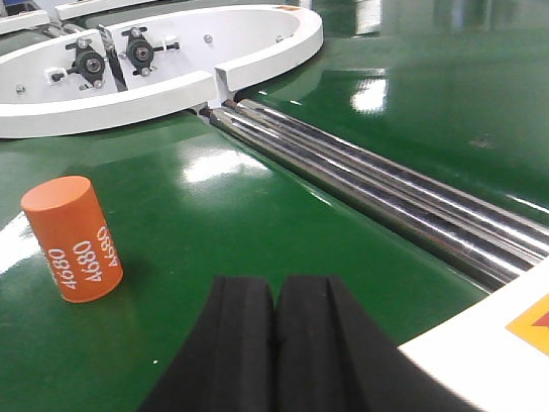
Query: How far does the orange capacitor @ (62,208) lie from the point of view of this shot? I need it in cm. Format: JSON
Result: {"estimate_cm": 31.3}
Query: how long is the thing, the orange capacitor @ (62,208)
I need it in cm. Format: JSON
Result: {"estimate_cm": 8.7}
